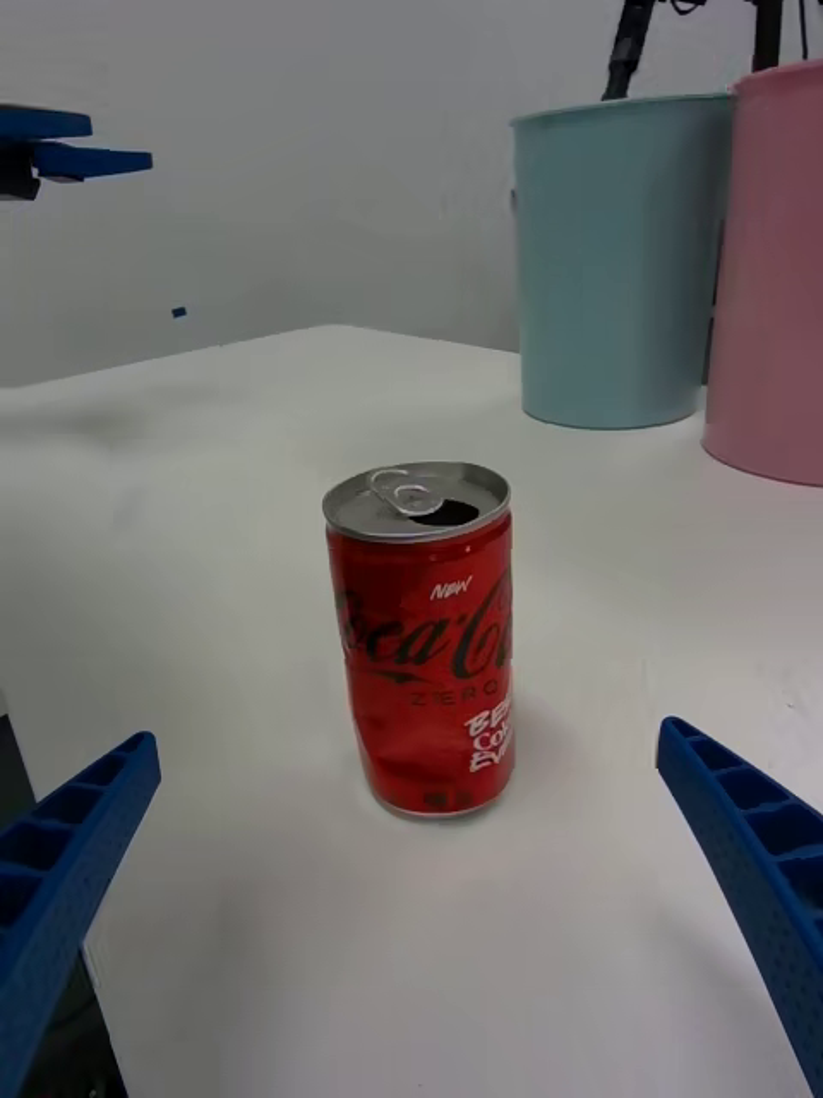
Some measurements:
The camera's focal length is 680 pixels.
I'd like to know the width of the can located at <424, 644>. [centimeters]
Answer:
4.9 centimeters.
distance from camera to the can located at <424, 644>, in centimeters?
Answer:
18.0 centimeters.
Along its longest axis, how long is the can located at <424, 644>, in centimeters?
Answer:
10.9 centimeters.
